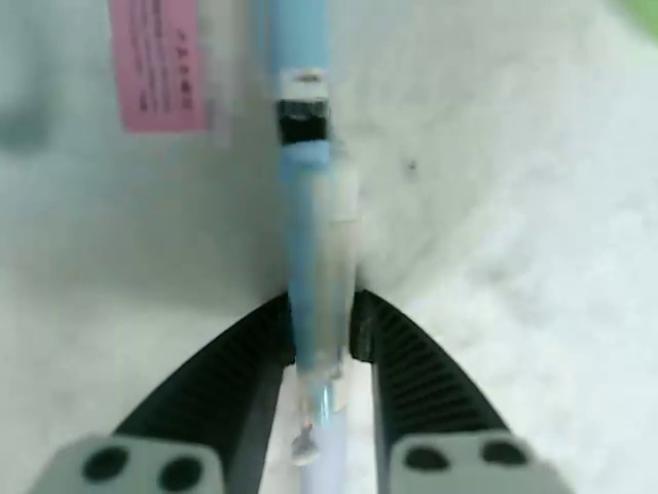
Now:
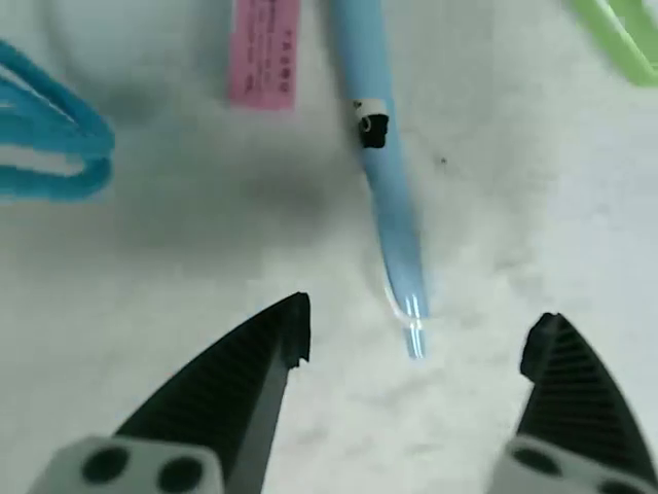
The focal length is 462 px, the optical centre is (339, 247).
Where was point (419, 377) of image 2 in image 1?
hidden
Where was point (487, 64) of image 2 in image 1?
out of view
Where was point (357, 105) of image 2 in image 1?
moved
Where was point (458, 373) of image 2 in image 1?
hidden
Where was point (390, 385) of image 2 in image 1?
hidden
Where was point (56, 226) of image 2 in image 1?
out of view
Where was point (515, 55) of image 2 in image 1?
out of view
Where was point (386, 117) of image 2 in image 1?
moved
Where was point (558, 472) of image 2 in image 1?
on the gripper
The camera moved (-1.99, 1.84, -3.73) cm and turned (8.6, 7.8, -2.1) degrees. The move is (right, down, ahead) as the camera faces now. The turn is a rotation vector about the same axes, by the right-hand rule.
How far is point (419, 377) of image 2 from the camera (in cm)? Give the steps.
Match in image 1: hidden, so can't triangulate
Depth by eye ≈ 14.9 cm
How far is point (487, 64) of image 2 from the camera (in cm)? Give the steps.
Match in image 1: out of view, so can't triangulate
Depth by eye ≈ 12.7 cm
